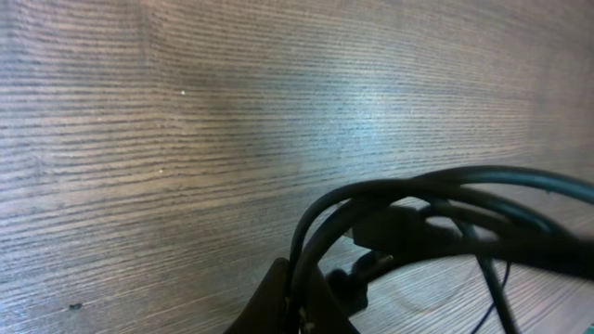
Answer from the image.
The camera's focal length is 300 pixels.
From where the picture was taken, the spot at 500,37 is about 9.0 inches away.
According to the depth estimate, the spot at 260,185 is 5.8 inches from the camera.
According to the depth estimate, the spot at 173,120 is 4.7 inches from the camera.
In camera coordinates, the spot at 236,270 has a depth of 5.9 inches.
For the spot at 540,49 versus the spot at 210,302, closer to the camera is the spot at 210,302.
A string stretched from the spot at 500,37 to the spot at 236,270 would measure 9.9 inches.
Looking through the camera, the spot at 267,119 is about 5.6 inches away.
